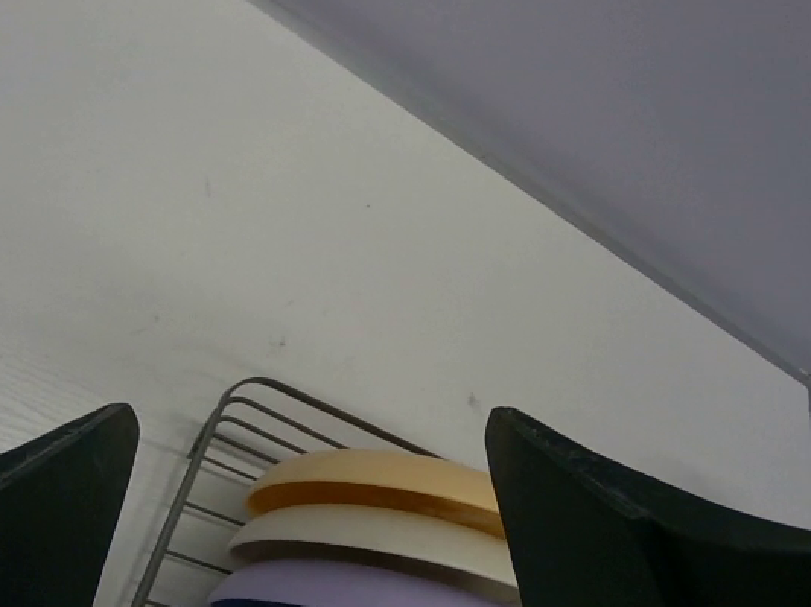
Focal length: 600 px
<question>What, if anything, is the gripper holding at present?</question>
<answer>Nothing that can be seen</answer>
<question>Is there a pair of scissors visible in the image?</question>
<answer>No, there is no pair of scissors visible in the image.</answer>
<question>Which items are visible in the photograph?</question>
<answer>Wire rack, several plates or bowls, white surface, dark gripper fingers</answer>
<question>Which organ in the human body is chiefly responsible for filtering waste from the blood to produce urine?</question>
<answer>The kidneys filter waste from the blood to produce urine.</answer>
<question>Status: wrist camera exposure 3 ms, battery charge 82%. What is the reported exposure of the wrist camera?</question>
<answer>The reported exposure of the wrist camera is 3 ms.</answer>
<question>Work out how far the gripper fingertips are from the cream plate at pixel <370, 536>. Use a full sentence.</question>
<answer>Measured from the fingertips, the cream plate at pixel <370, 536> is 12.5 cm away.</answer>
